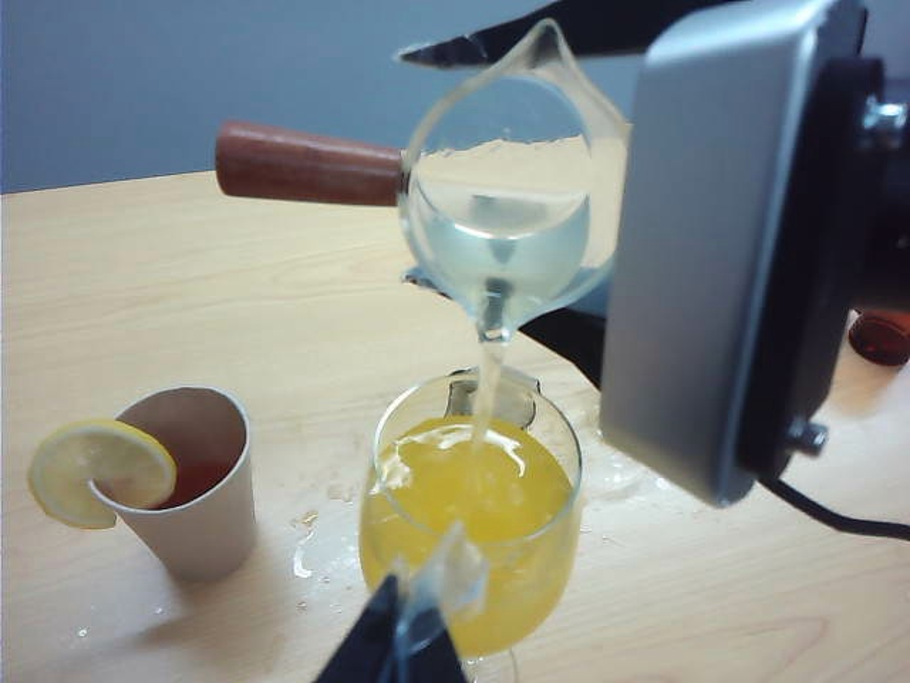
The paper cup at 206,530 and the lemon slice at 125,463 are 2.0 in apart.
